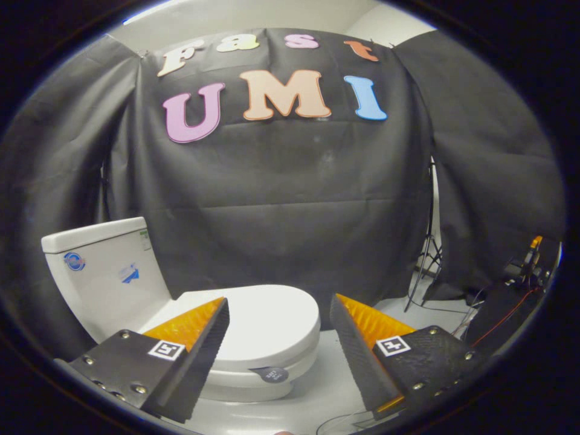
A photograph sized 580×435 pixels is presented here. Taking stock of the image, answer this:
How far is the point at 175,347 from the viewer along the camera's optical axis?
0.06 metres

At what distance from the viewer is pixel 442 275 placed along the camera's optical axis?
0.77 m

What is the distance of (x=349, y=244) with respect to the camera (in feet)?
2.52

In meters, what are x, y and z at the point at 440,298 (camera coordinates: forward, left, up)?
(0.769, -0.843, -0.495)

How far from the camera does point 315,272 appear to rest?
0.77 meters

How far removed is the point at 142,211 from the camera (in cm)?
71.7

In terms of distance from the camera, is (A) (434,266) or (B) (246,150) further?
(A) (434,266)

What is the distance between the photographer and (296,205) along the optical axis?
2.440ft

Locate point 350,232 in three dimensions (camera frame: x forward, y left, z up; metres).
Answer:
(0.761, -0.242, -0.066)

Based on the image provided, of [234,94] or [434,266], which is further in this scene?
[434,266]

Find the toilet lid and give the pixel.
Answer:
(263, 323)

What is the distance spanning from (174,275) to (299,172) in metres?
0.76

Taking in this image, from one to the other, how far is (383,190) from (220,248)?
721 mm

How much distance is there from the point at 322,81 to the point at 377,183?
0.58 metres

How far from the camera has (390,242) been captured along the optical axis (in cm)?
78.9

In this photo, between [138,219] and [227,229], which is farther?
[227,229]

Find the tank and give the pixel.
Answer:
(103, 272)

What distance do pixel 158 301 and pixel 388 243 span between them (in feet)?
2.99

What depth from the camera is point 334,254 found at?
0.77 metres
